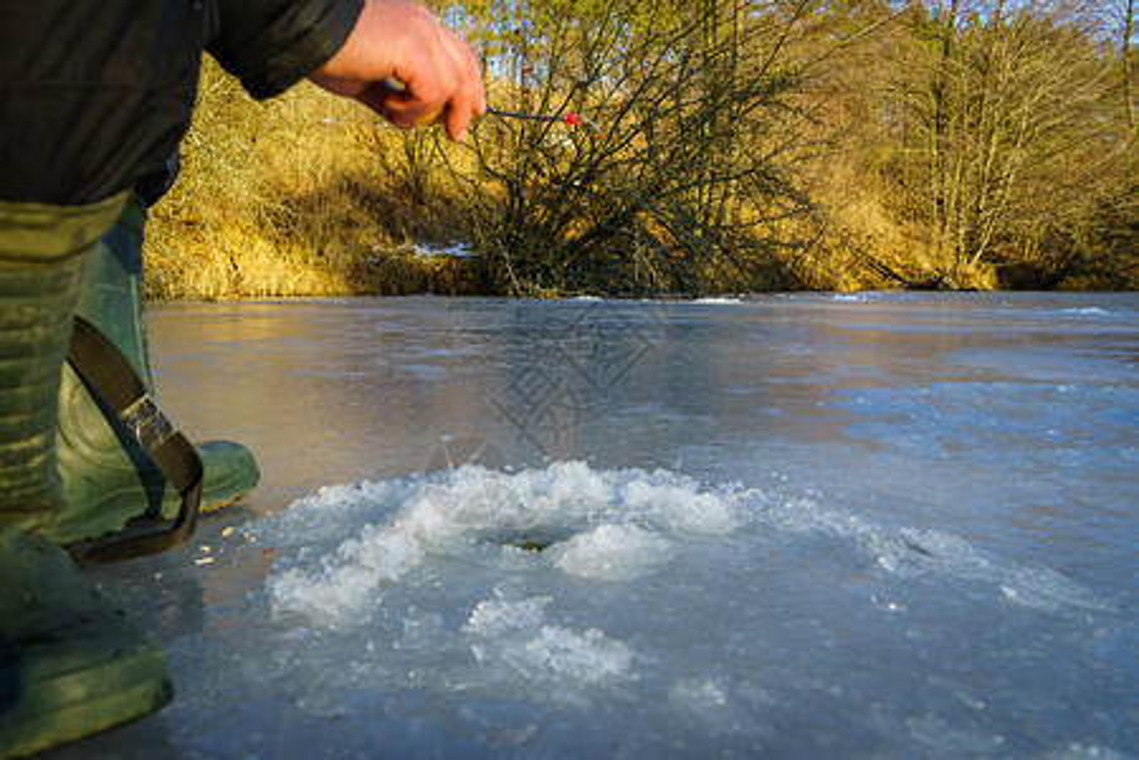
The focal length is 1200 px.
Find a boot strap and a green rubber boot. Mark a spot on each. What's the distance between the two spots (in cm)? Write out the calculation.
Boot strap: at (145, 431), depth ≈ 122.7 cm
Green rubber boot: at (102, 437), depth ≈ 127.0 cm
Gap in the image plane ≈ 6.1 cm
Depth gap = 127.0 − 122.7 = 4.3 cm
Straight-line distance = √(gap in the image plane² + depth gap²) = √(6.1² + 4.3²) = 7.5 cm
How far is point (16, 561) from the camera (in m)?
0.958
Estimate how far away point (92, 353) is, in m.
1.221
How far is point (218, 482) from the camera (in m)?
1.382
